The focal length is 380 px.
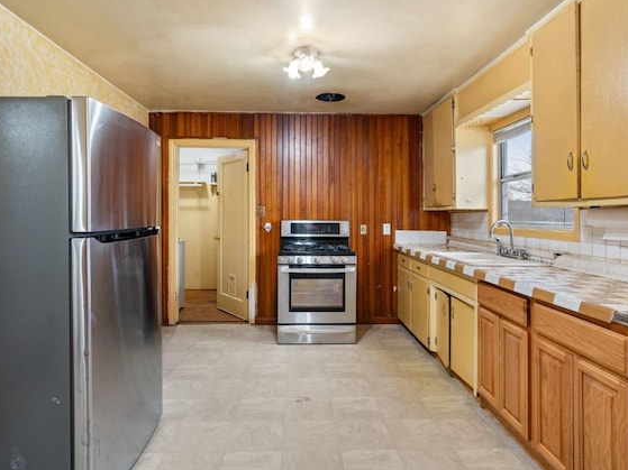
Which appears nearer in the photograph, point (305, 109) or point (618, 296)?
point (618, 296)

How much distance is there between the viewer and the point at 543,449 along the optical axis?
68.8 inches

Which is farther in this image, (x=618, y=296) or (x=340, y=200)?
(x=340, y=200)

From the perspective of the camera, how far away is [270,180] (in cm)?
429

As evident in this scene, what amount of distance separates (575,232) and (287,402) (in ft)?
7.01

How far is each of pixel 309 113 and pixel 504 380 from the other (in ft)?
10.8

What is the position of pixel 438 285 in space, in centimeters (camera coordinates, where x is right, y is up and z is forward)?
(101, -41, 305)

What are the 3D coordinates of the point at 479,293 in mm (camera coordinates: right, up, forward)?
(1039, -367, 2373)

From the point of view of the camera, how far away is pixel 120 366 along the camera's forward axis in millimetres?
1707

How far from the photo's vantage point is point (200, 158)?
6343mm

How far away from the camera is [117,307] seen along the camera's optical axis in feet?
5.46

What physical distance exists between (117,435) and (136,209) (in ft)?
3.38

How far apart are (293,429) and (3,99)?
211 centimetres

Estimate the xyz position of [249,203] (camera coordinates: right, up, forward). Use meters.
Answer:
(-0.73, 0.36, 4.29)

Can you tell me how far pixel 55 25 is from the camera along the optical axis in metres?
2.35

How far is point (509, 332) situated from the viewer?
79.8 inches

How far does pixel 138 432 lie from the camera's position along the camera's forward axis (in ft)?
6.28

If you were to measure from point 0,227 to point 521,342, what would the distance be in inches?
92.8

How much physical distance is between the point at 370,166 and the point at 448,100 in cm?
111

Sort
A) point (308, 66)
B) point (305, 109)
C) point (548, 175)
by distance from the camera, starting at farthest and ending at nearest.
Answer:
1. point (305, 109)
2. point (308, 66)
3. point (548, 175)

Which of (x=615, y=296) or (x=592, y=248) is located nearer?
(x=615, y=296)

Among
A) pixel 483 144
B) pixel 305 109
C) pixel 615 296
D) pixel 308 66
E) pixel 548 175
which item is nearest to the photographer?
pixel 615 296

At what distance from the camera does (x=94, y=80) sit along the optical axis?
313 cm
